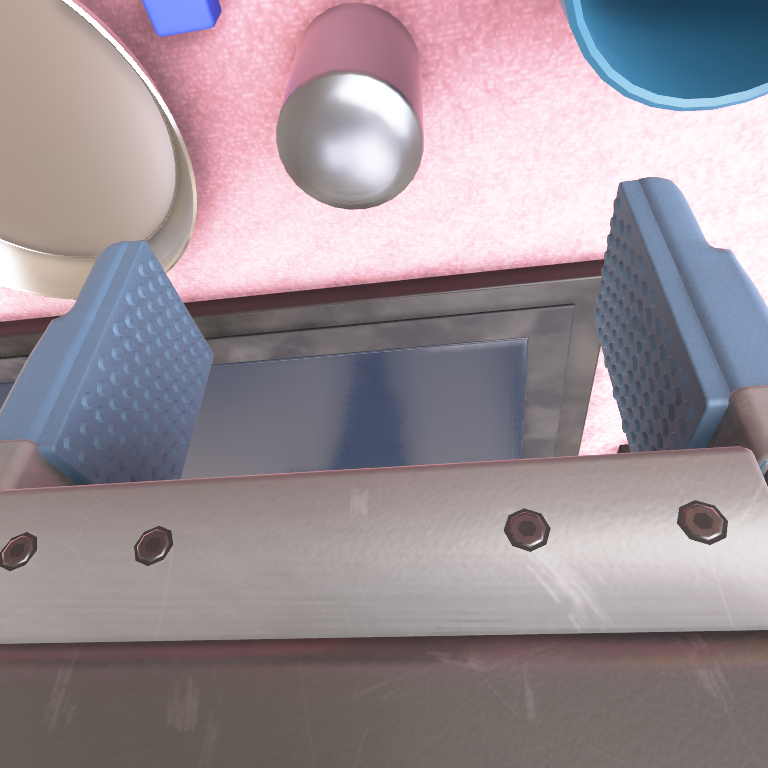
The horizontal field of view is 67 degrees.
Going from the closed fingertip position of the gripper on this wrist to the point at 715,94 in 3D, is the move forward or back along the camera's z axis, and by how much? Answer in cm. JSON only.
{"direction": "forward", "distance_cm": 3.3}

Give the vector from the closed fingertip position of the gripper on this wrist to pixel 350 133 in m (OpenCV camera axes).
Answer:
(-0.011, -0.064, 0.070)

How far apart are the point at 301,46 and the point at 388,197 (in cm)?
6.6

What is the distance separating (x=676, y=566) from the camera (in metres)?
0.057

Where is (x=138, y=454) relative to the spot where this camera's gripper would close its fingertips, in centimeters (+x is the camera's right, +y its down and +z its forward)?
(-4.7, 3.7, -1.8)

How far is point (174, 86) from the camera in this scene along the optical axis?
25.1 centimetres

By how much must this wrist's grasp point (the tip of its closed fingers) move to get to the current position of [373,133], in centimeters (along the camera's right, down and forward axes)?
(-0.4, -6.3, 7.0)

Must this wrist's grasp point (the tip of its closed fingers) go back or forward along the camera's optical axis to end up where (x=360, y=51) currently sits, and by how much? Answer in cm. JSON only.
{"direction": "forward", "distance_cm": 6.9}

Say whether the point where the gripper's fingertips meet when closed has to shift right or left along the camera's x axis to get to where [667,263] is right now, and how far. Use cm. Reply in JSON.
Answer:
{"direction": "right", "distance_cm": 4.6}

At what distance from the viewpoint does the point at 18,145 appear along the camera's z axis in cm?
26.9

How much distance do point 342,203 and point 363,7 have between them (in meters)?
0.075

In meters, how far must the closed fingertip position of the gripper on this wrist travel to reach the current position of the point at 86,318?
0.060

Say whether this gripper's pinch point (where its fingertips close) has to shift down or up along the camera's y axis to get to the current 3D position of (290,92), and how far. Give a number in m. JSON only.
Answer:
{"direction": "up", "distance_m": 0.077}

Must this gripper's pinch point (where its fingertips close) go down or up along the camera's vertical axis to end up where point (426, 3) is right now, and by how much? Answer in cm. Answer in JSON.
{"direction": "up", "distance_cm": 12.5}

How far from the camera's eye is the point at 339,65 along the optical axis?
19.1 centimetres

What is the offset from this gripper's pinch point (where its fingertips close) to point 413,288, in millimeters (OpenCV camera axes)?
(17, -31, 199)

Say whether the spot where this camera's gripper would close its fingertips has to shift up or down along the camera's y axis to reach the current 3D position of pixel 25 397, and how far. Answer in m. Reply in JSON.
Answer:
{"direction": "down", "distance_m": 0.025}

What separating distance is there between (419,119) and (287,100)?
4.6 cm

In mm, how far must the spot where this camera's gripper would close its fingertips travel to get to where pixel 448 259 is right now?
203

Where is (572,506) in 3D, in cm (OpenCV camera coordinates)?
(2.1, 1.3, 6.3)
